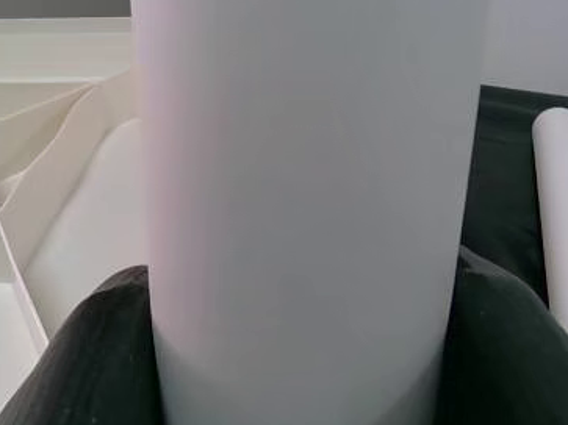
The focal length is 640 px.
how far is the spot at (x=417, y=61) from the spot at (x=154, y=385) in real life
(in centimeters) Round it. A straight line from the spot at (x=154, y=385) to the spot at (x=417, y=61) would be 5 cm long.
What's the distance from my viewpoint to the spot at (x=135, y=294)? (in centimeters) Round it. The distance from the camera to the spot at (x=135, y=294) comes out to 7 cm.
Depth to the spot at (x=417, y=61), please. (in centimeters) Round it. The picture puts the spot at (x=417, y=61) at a depth of 6 cm.
What's the camera depth reading for the spot at (x=370, y=92)? (in centimeters) Round it. The spot at (x=370, y=92) sits 6 cm from the camera.
From where this photo was taken, how far away is the spot at (x=407, y=200)? (in centimeters) Round it. The spot at (x=407, y=200) is at a depth of 6 cm.
Next, the distance between the spot at (x=174, y=396) and the spot at (x=407, y=200). (in centimeters) Round it. From the spot at (x=174, y=396) to the spot at (x=407, y=200) it is 3 cm.
